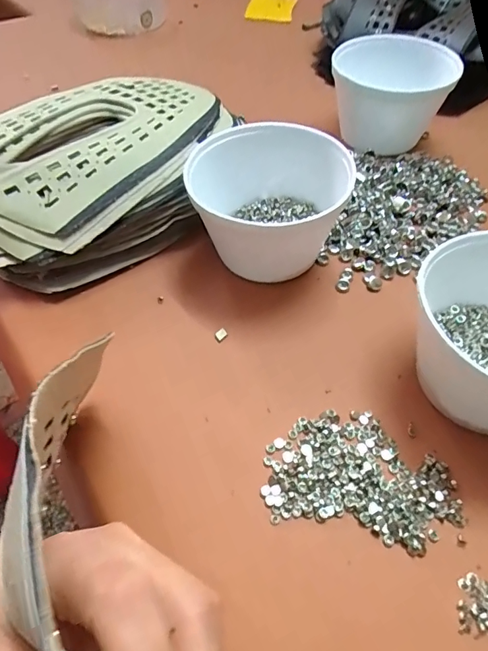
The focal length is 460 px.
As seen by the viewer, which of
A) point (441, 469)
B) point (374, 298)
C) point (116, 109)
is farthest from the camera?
point (116, 109)

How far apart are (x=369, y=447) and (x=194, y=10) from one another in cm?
77.3

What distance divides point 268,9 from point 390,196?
0.540 metres

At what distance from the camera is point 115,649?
0.385 ft

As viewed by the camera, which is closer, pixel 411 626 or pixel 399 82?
pixel 411 626

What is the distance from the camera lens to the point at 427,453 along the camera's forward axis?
11.47 inches

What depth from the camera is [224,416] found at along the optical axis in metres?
0.303

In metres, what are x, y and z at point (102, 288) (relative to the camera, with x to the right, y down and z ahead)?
(-0.116, -0.031, 0.374)

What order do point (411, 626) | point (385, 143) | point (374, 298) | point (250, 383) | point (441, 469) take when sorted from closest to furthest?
1. point (411, 626)
2. point (441, 469)
3. point (250, 383)
4. point (374, 298)
5. point (385, 143)

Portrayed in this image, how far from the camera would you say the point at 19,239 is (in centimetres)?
34.7

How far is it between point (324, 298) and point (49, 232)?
0.724 feet

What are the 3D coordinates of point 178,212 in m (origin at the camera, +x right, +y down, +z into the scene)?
(-0.056, -0.096, 0.389)

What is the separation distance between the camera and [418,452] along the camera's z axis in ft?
0.961

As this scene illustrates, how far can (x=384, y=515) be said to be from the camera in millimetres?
266

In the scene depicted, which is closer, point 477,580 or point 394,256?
point 477,580

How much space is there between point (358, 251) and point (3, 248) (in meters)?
0.290

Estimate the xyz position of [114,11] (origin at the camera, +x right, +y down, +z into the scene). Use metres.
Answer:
(-0.182, -0.441, 0.640)

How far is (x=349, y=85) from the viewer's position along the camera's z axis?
1.486ft

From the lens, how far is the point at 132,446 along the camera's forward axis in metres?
0.294

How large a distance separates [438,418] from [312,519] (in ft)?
0.369

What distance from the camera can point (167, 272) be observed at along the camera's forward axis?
0.383 meters

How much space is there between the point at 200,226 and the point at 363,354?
0.183 metres

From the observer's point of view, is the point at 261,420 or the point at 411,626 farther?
the point at 261,420
